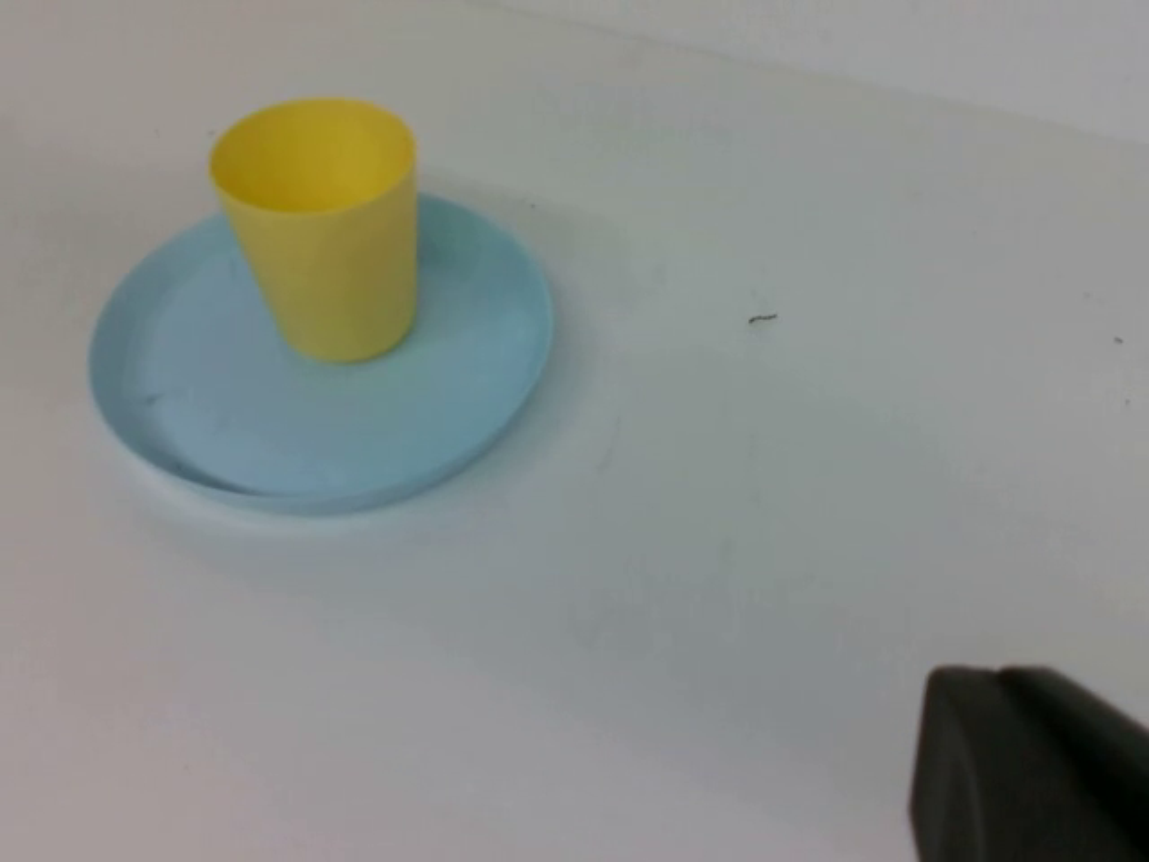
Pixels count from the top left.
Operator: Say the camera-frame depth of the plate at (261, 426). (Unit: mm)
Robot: It's roughly 435 millimetres from the lens.
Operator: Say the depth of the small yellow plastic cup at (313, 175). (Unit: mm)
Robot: It's roughly 435 millimetres from the lens.
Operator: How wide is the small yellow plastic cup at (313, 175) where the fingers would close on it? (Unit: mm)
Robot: 68 millimetres wide.
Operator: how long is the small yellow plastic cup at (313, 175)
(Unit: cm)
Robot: I'd put the small yellow plastic cup at (313, 175) at 10.1 centimetres.
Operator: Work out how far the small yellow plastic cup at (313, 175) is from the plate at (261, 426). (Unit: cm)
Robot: 10.3 centimetres
